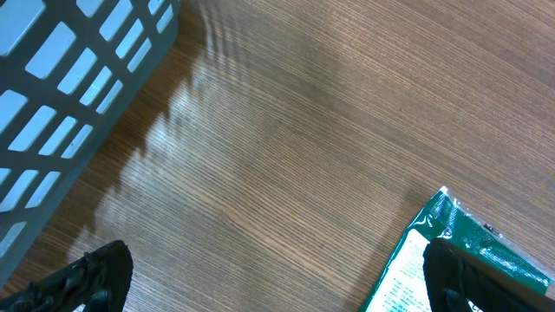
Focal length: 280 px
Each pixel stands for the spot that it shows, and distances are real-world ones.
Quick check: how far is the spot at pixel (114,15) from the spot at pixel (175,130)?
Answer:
10.6 centimeters
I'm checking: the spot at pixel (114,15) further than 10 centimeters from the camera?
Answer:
Yes
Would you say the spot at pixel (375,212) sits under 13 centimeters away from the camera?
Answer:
No
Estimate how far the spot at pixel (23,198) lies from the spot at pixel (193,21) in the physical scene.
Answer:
19.4 centimeters
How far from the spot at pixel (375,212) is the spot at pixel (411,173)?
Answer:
5.1 centimeters
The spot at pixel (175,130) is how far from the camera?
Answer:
24.5 centimeters
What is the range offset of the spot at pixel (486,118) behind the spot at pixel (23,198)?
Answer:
11.2 centimeters
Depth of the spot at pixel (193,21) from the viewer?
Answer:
26.2 centimeters
